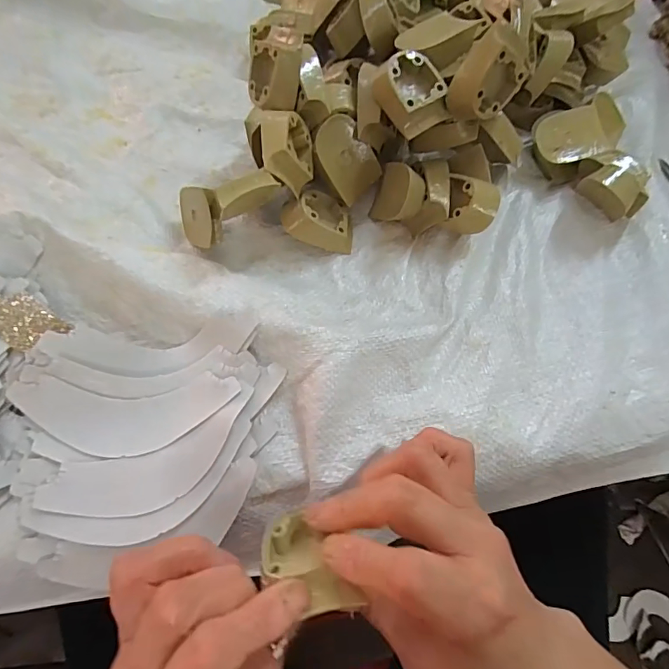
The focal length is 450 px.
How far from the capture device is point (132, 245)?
32.1 centimetres

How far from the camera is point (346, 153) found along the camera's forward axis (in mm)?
324

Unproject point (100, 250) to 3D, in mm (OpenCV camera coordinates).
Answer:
(-158, -57, 307)

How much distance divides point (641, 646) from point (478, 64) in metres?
1.069

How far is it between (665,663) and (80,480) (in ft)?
3.617

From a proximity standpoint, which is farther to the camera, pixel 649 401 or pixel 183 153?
pixel 183 153

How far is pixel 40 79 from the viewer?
1.368 ft

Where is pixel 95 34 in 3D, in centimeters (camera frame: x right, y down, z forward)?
(-23.2, -29.1, 43.9)

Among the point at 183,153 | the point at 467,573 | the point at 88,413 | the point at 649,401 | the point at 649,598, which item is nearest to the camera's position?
the point at 467,573

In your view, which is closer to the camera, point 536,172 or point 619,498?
point 536,172

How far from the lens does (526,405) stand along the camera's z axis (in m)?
0.307

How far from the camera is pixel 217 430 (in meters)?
0.278

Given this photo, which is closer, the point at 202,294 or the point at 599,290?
the point at 202,294

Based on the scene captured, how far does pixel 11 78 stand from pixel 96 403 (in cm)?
33.8

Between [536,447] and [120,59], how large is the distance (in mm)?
491

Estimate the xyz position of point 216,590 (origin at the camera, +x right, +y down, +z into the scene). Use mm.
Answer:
(-44, 95, 168)

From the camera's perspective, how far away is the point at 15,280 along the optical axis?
11.90 inches

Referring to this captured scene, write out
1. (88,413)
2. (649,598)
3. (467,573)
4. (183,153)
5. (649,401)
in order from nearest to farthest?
(467,573), (88,413), (649,401), (183,153), (649,598)

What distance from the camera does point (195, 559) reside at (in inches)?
7.14

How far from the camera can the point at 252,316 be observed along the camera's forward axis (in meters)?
0.295

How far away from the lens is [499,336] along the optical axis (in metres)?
0.322

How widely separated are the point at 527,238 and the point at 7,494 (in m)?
0.389

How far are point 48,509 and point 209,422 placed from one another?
0.328ft
